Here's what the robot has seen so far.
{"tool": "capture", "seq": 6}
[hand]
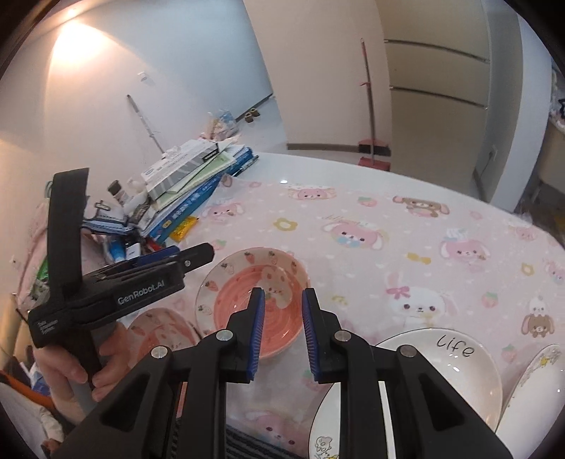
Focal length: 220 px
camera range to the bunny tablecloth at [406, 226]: 28 cm
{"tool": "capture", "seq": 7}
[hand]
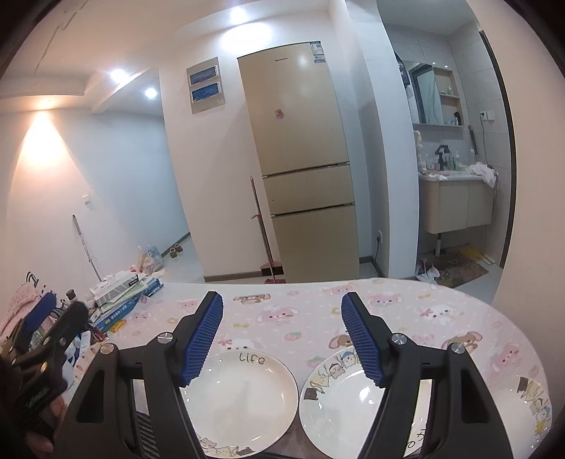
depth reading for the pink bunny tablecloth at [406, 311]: 38 cm
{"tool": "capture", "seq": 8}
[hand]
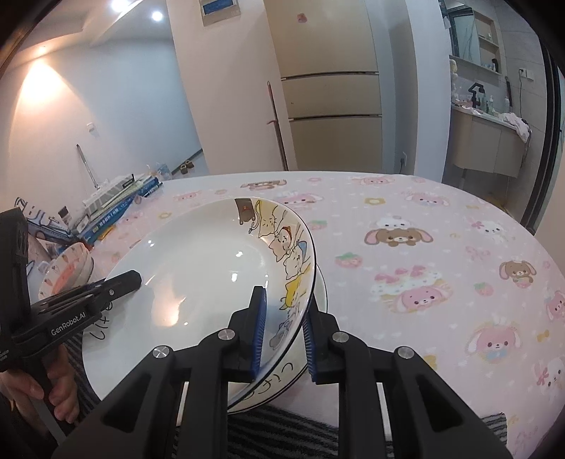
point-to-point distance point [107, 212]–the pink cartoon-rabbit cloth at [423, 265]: 69 cm
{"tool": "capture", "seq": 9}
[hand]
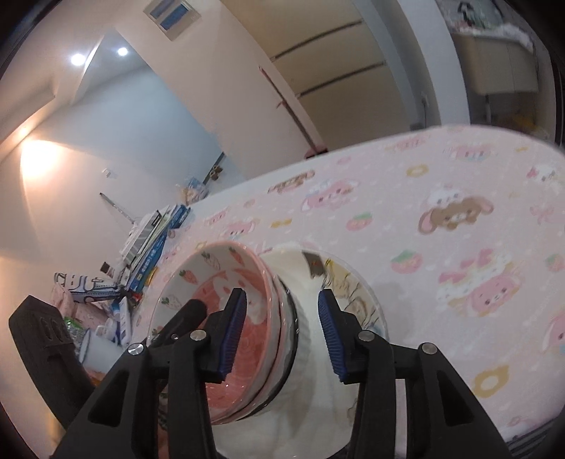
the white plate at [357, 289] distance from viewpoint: 15 cm
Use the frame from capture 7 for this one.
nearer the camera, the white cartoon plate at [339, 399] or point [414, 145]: The white cartoon plate at [339, 399]
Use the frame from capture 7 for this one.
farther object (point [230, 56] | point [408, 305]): Point [230, 56]
